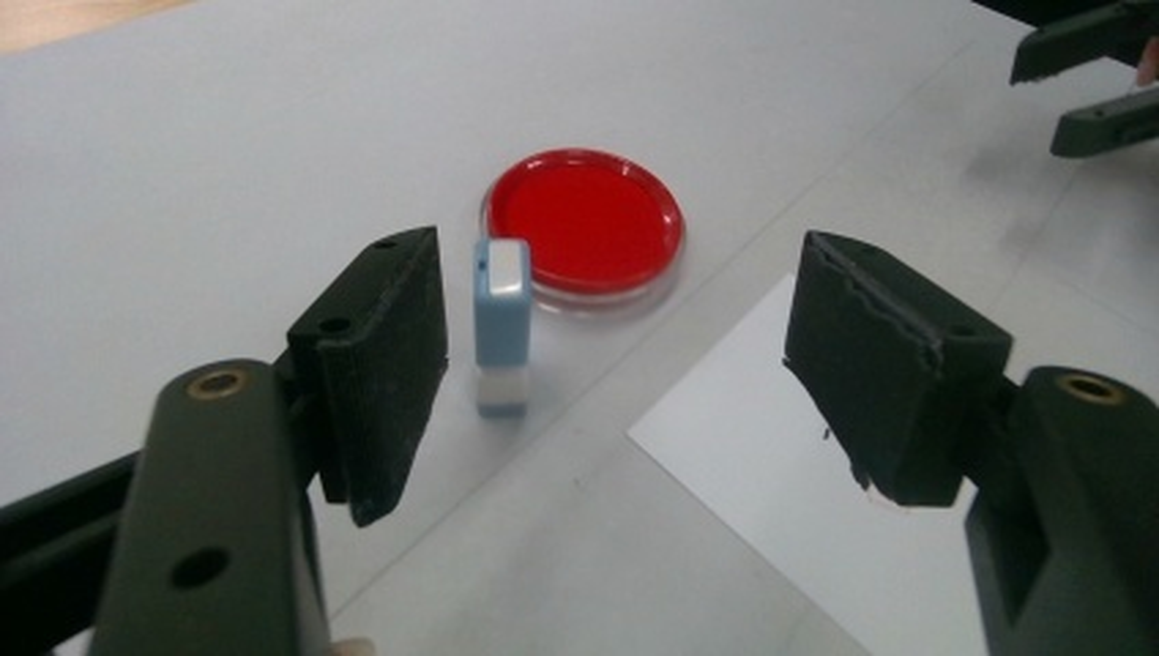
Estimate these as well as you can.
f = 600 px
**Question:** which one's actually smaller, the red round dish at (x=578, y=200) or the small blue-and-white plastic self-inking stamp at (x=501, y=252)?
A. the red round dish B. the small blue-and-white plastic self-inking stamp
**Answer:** B.

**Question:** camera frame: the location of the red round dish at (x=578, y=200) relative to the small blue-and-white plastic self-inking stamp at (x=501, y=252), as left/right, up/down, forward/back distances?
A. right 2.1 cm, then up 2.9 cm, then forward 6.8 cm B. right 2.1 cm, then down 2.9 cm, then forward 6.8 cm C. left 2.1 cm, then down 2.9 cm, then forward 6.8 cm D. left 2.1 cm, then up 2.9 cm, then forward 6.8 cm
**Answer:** A.

